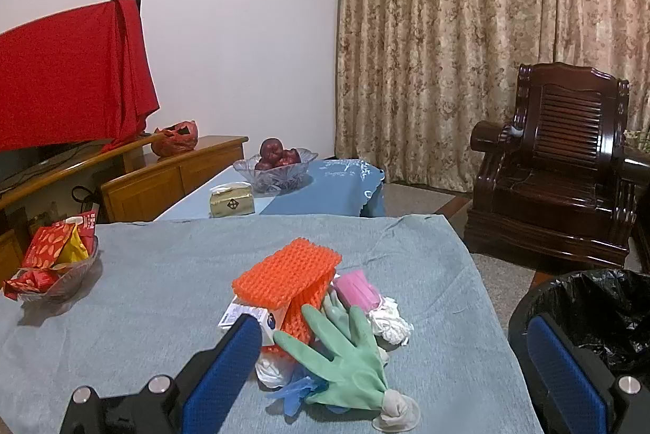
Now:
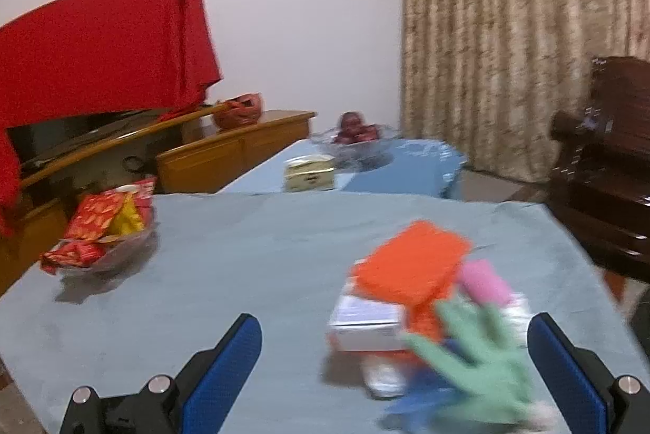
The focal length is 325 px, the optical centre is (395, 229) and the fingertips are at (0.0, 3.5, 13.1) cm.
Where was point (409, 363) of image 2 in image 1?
[286, 357]
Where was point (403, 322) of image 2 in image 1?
[275, 323]
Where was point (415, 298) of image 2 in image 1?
[279, 304]
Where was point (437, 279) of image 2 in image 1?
[304, 287]
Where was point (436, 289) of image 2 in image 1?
[305, 296]
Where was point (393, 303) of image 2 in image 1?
[264, 308]
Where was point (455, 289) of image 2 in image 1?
[328, 295]
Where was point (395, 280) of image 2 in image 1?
[265, 289]
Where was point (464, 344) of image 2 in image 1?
[324, 341]
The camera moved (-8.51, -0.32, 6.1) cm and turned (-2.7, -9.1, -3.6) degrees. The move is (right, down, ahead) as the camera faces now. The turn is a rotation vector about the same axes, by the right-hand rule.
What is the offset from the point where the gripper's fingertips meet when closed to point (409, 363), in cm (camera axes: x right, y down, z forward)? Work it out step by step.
Match in image 1: (286, 357)
Lens distortion: too large to triangulate
Depth ≈ 26.5 cm
Right of the camera ≈ 1.2 cm
Down from the camera ≈ 11.6 cm
Offset = (right, down, depth) − fingertips = (1.2, 11.6, 26.5) − (0.0, 3.5, 13.1) = (1.2, 8.1, 13.4) cm
Between the fingers? no
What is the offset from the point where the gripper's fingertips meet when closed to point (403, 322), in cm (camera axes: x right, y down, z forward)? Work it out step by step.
Match in image 1: (275, 323)
Lens distortion: too large to triangulate
Depth ≈ 25.2 cm
Right of the camera ≈ 0.6 cm
Down from the camera ≈ 7.4 cm
Offset = (right, down, depth) − fingertips = (0.6, 7.4, 25.2) − (0.0, 3.5, 13.1) = (0.6, 3.9, 12.1) cm
Between the fingers? no
